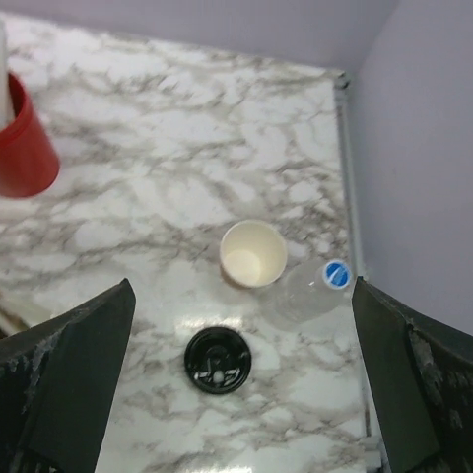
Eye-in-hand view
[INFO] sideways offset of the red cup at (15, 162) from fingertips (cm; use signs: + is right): -28.7
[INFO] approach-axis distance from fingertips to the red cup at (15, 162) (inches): 11.5
